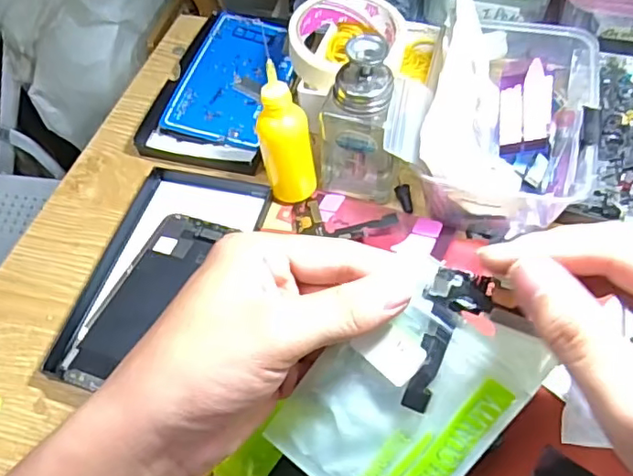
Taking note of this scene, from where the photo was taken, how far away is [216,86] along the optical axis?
0.49 m

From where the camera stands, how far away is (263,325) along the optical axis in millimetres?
217

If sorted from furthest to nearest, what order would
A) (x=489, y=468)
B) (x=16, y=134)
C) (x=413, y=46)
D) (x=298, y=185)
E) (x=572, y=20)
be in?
(x=16, y=134) → (x=572, y=20) → (x=413, y=46) → (x=298, y=185) → (x=489, y=468)

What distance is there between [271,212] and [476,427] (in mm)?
231

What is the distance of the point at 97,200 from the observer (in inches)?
17.65

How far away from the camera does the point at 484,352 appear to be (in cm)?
25.3

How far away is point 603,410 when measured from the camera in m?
0.20

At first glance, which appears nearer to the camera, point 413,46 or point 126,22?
point 413,46

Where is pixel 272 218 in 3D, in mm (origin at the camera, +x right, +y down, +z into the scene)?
(-33, -15, 432)

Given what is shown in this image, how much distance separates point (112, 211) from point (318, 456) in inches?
10.42

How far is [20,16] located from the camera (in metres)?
0.64

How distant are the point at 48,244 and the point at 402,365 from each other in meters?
0.30

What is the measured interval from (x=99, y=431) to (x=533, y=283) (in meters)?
0.17

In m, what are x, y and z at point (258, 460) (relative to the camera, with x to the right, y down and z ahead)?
(-0.031, 0.121, 0.311)

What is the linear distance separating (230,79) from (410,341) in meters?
0.33

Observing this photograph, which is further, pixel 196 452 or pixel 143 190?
pixel 143 190

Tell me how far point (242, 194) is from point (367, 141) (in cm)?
11.2

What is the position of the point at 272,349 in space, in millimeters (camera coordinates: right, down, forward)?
(-17, 42, 216)

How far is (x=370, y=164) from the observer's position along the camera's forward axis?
0.42 meters

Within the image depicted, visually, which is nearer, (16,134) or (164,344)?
(164,344)

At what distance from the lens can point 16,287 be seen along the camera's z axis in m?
0.41

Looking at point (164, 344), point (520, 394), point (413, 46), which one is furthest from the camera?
point (413, 46)

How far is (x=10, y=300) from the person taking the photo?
402 millimetres
